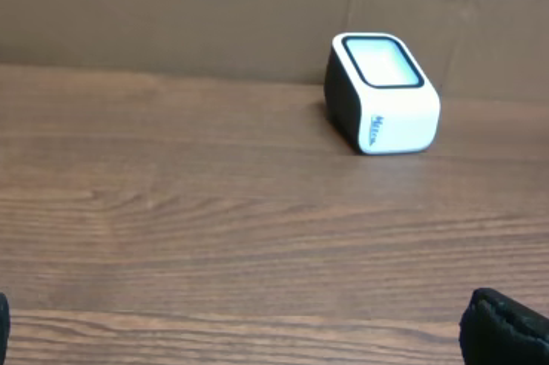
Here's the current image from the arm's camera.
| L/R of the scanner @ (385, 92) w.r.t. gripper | Right |
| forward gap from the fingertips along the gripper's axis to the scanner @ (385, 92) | 373 mm |
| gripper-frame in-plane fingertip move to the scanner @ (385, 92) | Right by 151 mm; down by 95 mm |
